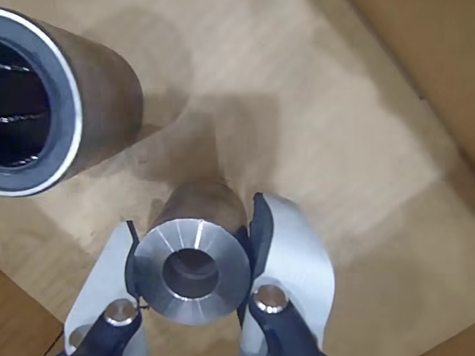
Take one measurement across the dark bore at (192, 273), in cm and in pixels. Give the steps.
Physical span ~ 1.8 cm
Edges: (162, 273), (218, 273)
Span in the image = 218 - 162 = 56 px
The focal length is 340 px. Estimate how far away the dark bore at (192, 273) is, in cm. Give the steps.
Distance from the camera = focal length * physical span / span in the image = 340 * 1.8 / 56 = 10.9 cm
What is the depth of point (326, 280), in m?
0.089
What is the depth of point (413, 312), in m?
0.173
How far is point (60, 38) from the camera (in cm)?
9.2
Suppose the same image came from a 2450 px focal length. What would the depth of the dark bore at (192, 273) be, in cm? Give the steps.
Distance from the camera = focal length * physical span / span in the image = 2450 * 1.8 / 56 = 78.8 cm
